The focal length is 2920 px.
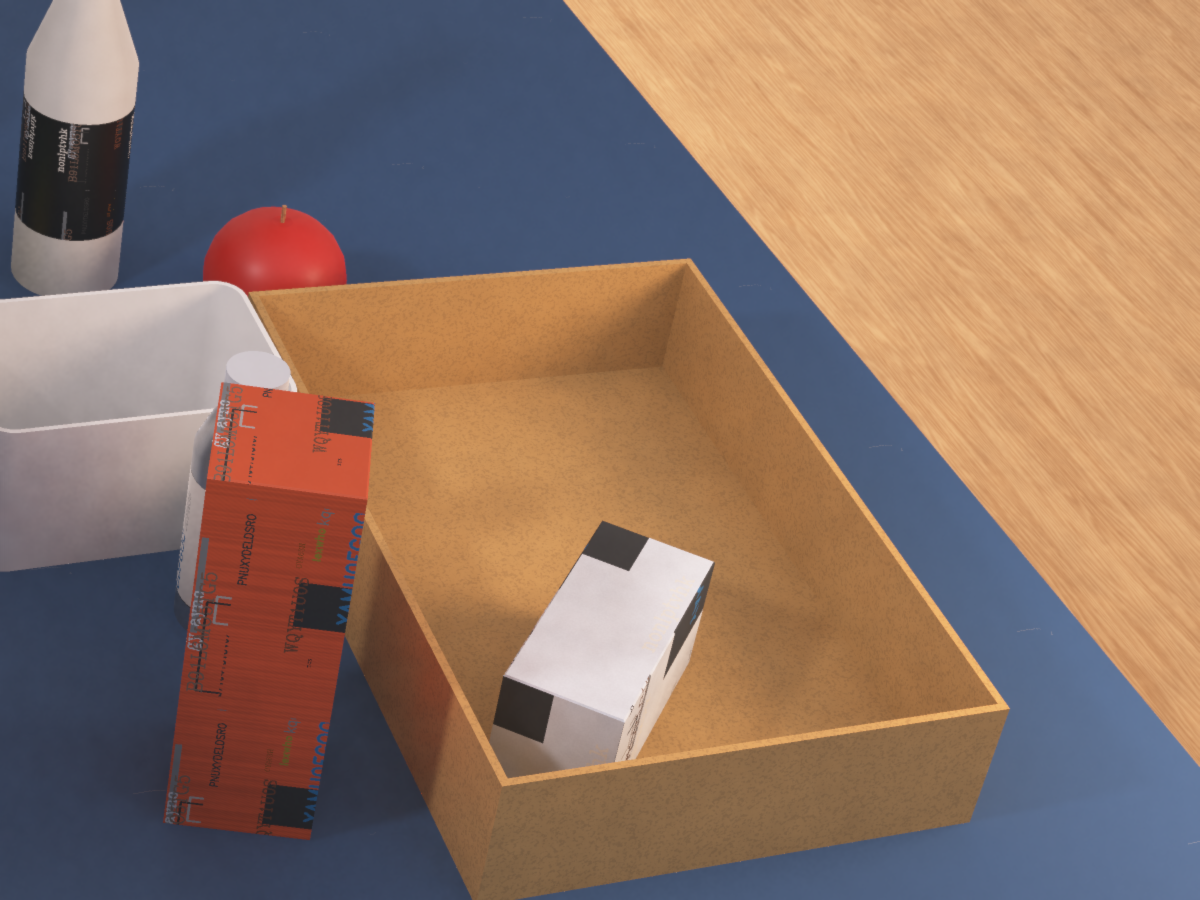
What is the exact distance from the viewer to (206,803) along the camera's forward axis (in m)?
1.32

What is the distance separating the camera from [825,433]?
5.468ft

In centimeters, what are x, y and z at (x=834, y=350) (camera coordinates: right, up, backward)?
(13.9, 5.9, -173.7)

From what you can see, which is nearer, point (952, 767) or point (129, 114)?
point (952, 767)

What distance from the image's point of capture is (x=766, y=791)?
1349 millimetres

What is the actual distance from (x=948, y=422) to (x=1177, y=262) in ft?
1.52

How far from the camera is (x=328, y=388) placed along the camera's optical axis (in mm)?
1599

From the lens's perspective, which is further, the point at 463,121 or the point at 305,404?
the point at 463,121

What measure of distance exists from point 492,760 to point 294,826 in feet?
0.35

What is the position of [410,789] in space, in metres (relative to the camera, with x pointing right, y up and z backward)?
(-0.089, -0.159, -1.373)

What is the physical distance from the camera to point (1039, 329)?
9.767 feet

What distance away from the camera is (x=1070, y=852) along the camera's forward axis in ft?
4.66

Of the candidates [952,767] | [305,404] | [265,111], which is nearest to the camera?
[305,404]

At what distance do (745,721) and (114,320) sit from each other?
1.266 feet

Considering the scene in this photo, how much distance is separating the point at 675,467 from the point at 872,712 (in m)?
0.21

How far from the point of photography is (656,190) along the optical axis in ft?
6.06

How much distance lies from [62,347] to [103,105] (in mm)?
144

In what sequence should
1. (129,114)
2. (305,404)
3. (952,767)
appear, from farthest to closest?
1. (129,114)
2. (952,767)
3. (305,404)

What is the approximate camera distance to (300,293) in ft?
5.09

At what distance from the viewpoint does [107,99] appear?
1565mm

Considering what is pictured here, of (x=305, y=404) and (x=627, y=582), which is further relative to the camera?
(x=627, y=582)

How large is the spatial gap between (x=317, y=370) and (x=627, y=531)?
235mm

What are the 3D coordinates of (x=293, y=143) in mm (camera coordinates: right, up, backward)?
(-190, 190, -1812)
